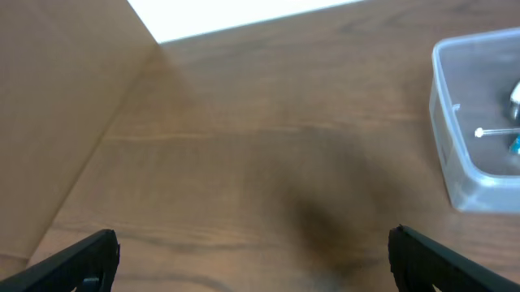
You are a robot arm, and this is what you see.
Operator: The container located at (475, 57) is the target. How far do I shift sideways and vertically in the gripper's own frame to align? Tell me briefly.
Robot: Move 0.260m right and 0.029m up.
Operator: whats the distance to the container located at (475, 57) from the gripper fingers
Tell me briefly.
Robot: 0.370m away.
